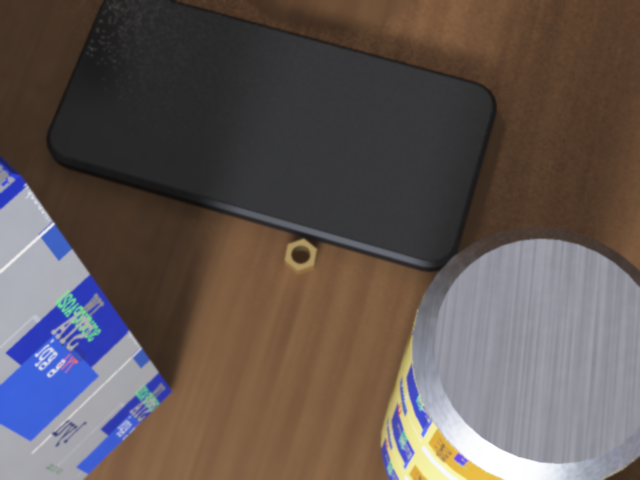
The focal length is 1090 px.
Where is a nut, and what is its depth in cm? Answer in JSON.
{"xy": [296, 248], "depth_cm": 35.8}
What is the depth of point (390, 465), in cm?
31.5
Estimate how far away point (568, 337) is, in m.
0.214
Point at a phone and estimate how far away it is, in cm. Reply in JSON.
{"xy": [276, 129], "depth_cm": 36.6}
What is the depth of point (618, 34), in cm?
38.7
